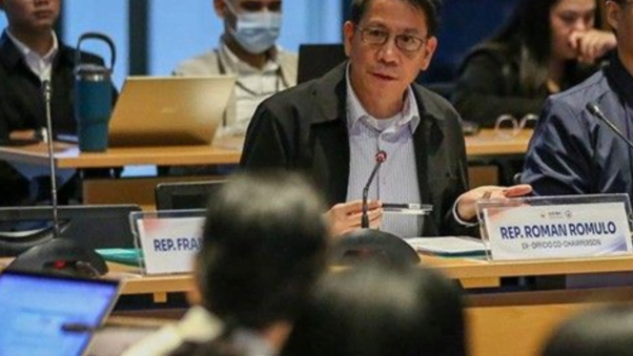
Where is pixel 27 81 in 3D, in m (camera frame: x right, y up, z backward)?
(-0.95, 0.32, -11.69)

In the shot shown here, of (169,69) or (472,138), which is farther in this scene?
(169,69)

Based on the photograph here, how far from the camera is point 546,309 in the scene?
22.7ft

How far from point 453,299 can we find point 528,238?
3.26m

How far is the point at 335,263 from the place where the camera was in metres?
6.40

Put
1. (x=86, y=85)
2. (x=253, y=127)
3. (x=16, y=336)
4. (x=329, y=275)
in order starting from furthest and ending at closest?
(x=86, y=85)
(x=253, y=127)
(x=16, y=336)
(x=329, y=275)

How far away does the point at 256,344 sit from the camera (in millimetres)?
3960

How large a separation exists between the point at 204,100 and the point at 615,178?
3090 mm

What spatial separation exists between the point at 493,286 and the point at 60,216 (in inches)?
34.8

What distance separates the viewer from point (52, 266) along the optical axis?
20.5 feet

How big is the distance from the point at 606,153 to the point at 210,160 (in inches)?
107

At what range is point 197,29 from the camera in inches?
688

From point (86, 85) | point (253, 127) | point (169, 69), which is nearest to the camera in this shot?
point (253, 127)

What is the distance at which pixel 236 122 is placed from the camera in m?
11.9

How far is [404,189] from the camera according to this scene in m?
7.82

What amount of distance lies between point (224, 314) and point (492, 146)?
6.76m

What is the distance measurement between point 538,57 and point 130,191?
69.6 inches

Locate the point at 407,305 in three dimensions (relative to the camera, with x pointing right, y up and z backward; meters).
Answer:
(0.09, -0.12, -3.34)

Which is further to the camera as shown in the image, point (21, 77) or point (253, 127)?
point (21, 77)

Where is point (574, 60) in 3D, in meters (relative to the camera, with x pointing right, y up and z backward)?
(0.87, 0.40, -12.02)

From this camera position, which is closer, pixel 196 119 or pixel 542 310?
pixel 542 310

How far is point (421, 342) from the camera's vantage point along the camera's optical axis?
132 inches

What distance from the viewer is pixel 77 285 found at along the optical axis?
5.28m
